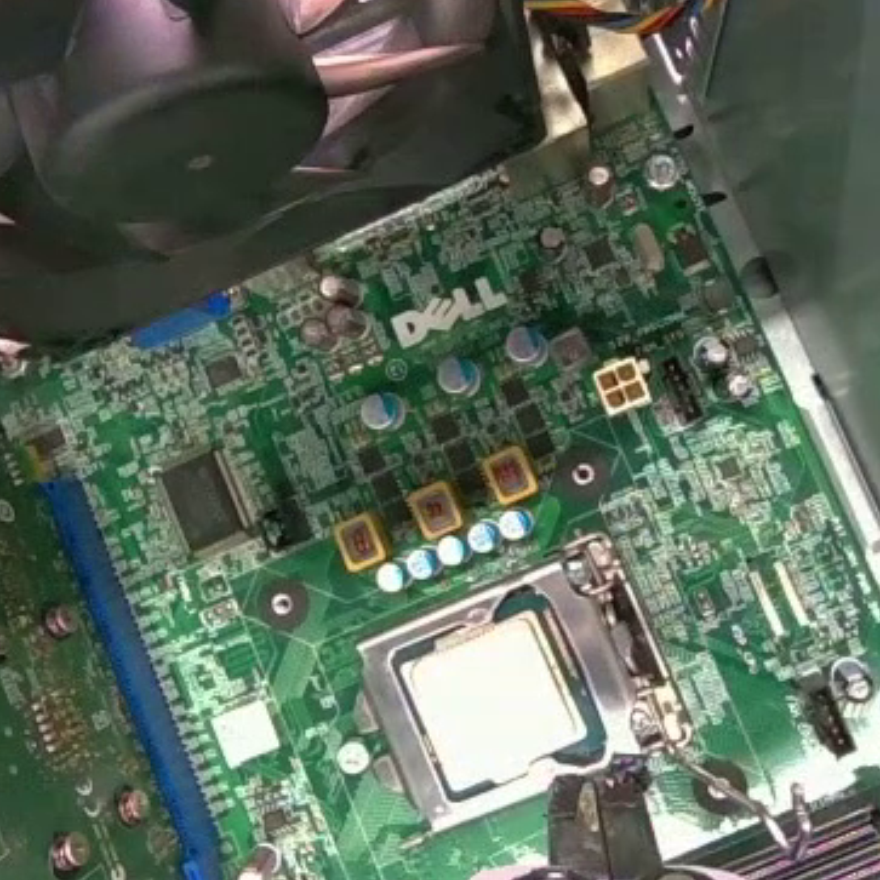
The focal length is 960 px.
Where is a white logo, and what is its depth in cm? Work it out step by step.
Location: (444, 313)
Edges: (395, 334), (492, 290)
Size in the image = sqrt((492 - 395)^2 + (334 - 290)^2) = 107 px
True size ≈ 2.4 cm
Distance = focal length * true size / size in the image = 960 * 2.4 / 107 = 21.5 cm
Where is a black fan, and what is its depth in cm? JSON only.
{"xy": [168, 115], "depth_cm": 11.2}
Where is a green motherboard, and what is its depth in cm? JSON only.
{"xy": [459, 507], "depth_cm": 21.2}
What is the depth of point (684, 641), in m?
0.21
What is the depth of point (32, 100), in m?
0.11
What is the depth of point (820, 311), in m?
0.20
